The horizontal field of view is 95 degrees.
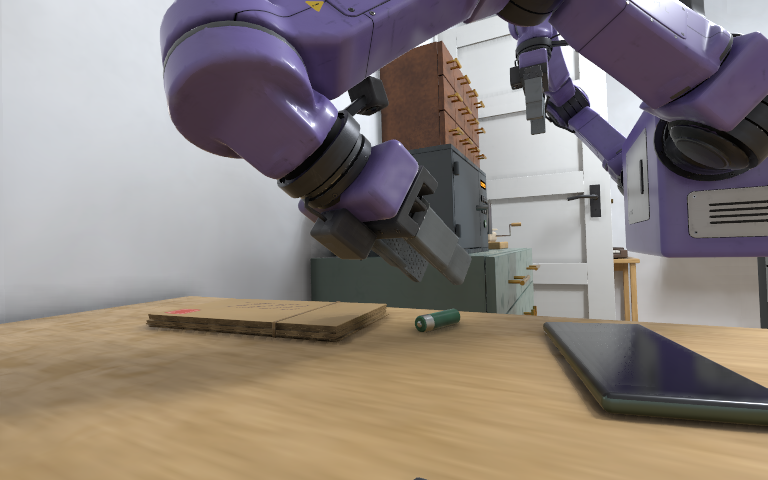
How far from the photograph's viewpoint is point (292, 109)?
19.8cm

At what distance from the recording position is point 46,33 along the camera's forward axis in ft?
1.502

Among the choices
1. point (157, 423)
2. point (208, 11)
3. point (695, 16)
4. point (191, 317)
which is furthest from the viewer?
point (695, 16)

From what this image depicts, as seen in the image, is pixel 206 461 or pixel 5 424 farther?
pixel 5 424

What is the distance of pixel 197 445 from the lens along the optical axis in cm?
13.8

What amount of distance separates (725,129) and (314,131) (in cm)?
43.1

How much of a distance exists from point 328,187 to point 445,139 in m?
1.044

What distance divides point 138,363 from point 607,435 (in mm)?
276

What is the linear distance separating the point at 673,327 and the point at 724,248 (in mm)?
276

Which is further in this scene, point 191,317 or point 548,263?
point 548,263

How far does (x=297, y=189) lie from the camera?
22.8 centimetres

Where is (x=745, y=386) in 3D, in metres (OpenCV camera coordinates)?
(0.159, 0.065, 0.156)

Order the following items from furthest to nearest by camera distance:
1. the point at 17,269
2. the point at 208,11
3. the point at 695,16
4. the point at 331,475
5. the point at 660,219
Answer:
the point at 660,219, the point at 17,269, the point at 695,16, the point at 208,11, the point at 331,475

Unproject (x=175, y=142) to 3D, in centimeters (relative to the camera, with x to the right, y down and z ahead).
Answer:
(-35.6, -16.7, 60.6)

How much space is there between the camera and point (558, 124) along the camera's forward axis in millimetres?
986

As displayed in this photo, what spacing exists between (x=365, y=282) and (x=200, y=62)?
0.698 meters

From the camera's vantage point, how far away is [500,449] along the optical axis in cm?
13.0

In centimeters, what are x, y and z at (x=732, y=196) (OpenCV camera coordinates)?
(45.7, -5.7, 46.5)

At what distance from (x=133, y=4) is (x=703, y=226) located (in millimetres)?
895

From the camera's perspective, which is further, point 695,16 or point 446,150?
point 446,150

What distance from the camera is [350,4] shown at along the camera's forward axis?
22.4 cm

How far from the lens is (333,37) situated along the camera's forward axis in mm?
210

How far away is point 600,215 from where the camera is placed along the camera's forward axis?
5.318 ft
